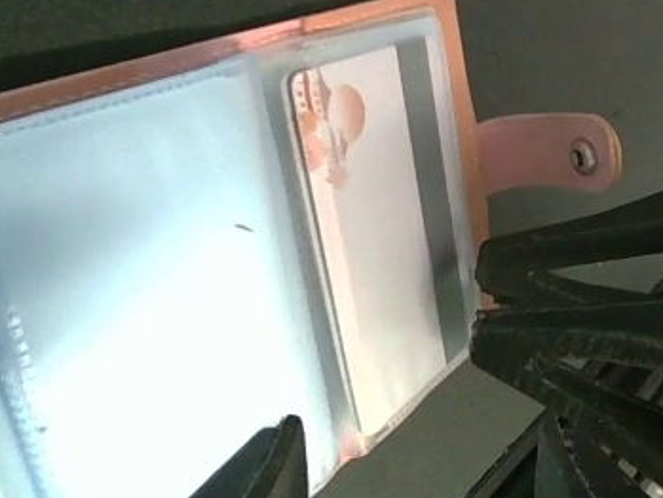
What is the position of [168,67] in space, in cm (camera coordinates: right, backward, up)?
(-2.9, -13.7, 3.3)

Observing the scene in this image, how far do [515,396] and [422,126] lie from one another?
0.370 feet

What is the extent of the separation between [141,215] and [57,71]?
2.7cm

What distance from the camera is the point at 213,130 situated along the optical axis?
13.5 centimetres

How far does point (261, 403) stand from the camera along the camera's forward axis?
152 mm

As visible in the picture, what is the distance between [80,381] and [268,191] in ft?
0.16

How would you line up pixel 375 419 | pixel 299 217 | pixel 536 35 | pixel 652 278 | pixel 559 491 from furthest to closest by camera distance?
pixel 652 278, pixel 536 35, pixel 375 419, pixel 299 217, pixel 559 491

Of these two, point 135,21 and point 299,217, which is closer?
point 135,21

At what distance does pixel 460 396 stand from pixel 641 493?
0.520ft

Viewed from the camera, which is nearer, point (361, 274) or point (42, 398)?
point (42, 398)

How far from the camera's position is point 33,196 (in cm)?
11.3

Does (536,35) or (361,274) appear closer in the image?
(361,274)

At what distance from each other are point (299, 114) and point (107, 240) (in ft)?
0.16

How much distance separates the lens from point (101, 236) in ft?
0.40

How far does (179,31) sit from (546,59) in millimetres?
143

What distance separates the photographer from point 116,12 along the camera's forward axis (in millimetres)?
130

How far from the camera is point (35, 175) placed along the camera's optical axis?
11.3 cm

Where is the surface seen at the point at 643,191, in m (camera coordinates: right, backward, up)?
(0.138, -0.317, 0.025)

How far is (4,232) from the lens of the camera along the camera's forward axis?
11.1 centimetres

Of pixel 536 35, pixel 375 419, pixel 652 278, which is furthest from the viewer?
pixel 652 278

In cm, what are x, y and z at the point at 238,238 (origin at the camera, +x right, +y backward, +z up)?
(-1.7, -14.2, 0.2)

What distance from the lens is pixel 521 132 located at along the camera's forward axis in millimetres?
198

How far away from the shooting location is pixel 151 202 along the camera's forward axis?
12.7 cm
